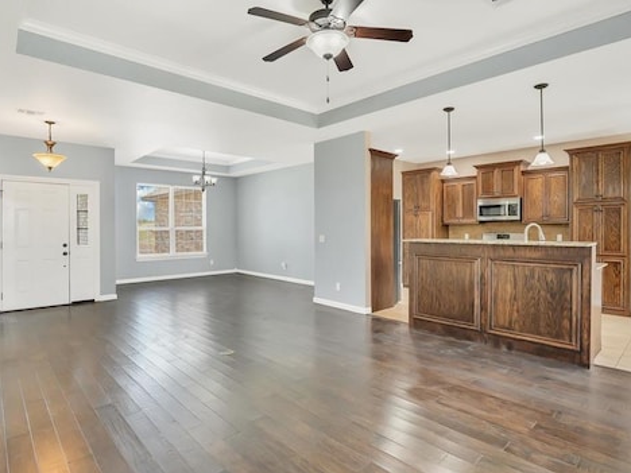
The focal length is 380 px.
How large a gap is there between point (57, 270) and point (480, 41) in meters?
7.03

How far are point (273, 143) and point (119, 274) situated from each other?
17.0ft

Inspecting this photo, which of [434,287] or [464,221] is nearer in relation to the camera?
[434,287]

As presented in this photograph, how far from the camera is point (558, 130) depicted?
19.7 ft

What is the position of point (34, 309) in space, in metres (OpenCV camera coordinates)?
(-4.59, 1.19, 6.13)

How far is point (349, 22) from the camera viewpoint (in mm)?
3305

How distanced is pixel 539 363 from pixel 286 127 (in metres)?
4.28

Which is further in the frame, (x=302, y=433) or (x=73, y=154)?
(x=73, y=154)

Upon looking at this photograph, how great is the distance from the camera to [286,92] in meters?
4.89

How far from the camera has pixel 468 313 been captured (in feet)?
14.8

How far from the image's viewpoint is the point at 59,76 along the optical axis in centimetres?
362

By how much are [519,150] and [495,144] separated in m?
0.73

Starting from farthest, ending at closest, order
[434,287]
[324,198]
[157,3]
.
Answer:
[324,198]
[434,287]
[157,3]

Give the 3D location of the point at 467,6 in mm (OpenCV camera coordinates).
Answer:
(1205, -1836, 3032)

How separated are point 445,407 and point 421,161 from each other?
683 cm

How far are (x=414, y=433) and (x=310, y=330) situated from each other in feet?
8.42

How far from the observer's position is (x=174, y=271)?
982 cm

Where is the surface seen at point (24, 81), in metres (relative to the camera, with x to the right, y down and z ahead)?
(-2.93, -1.56, 3.76)

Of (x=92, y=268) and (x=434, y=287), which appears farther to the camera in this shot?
(x=92, y=268)

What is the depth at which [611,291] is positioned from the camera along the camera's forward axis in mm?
5883

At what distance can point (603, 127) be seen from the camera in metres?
5.87

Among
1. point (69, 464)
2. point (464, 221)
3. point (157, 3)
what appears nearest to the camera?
point (69, 464)

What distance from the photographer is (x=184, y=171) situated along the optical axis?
9.79 meters
